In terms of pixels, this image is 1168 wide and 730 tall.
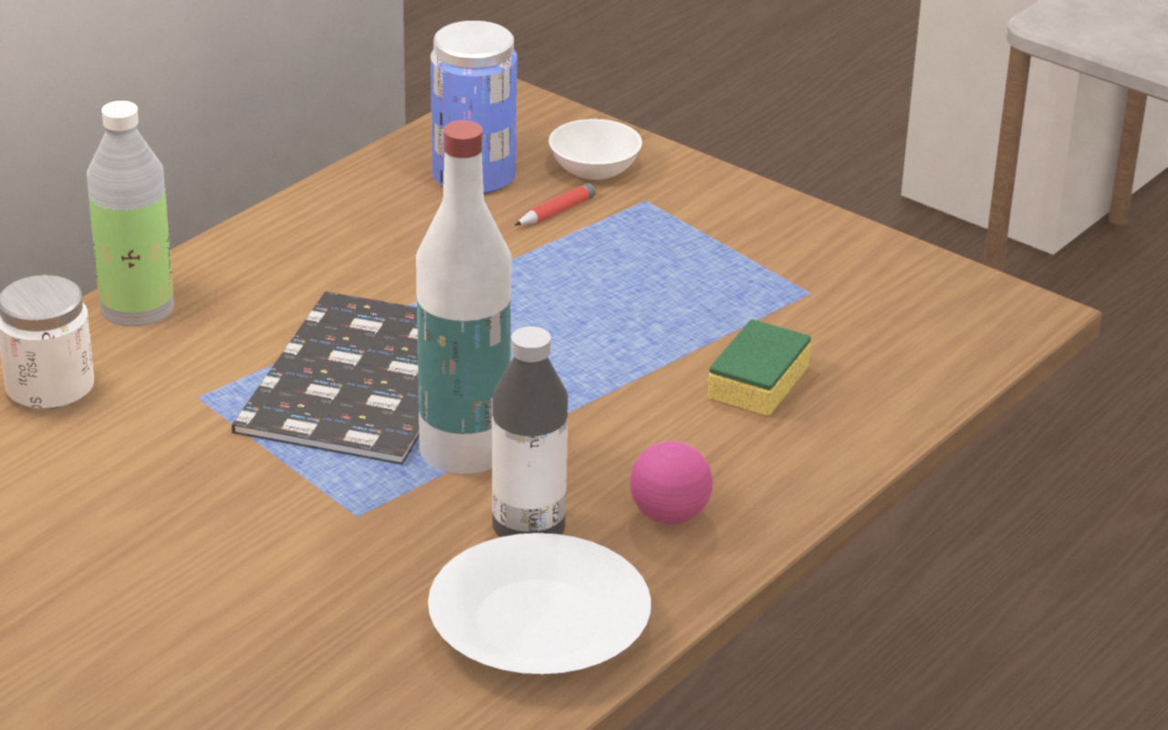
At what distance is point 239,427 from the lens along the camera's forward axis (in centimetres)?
215.9

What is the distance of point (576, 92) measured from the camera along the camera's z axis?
13.549 ft

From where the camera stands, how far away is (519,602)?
6.482 feet

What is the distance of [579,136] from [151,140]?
42.8cm

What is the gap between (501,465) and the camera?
2009 millimetres

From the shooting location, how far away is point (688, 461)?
2.035 meters

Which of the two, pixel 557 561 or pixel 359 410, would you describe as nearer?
pixel 557 561

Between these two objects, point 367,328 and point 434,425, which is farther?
point 367,328

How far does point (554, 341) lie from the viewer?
229.0 cm

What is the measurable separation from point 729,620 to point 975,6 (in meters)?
1.851

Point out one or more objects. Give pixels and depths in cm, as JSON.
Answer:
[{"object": "plate", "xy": [539, 603], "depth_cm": 197.5}]

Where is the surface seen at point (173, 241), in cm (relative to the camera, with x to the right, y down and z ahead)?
(-42.2, -12.7, 264.2)

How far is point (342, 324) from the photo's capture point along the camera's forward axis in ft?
7.511

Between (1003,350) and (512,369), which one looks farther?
(1003,350)

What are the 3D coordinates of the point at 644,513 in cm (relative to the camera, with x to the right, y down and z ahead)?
(4.9, 11.9, 205.3)

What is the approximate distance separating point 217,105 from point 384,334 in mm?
460

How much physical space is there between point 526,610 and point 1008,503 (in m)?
1.388

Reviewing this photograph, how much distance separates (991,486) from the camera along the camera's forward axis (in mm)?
3258
